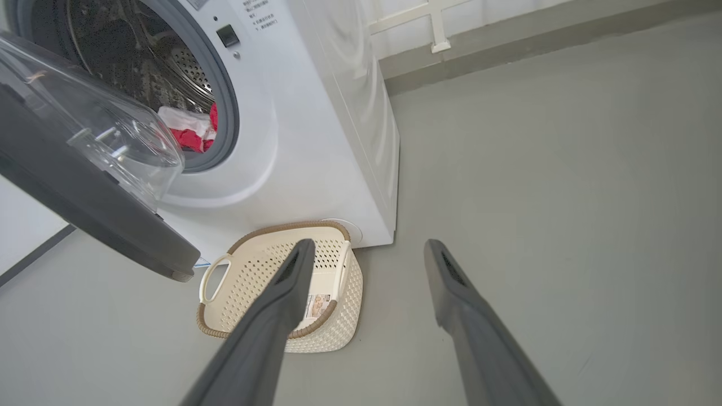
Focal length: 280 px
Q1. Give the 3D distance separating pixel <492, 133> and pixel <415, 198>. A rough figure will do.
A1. 27 centimetres

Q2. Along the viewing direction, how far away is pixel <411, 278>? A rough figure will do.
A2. 53 centimetres

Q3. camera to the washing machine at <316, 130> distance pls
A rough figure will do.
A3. 39 centimetres

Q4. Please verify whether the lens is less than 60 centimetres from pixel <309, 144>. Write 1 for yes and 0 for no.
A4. 1

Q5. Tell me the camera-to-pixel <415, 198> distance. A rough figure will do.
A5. 66 centimetres

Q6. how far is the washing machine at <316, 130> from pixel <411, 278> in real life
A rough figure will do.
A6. 32 centimetres

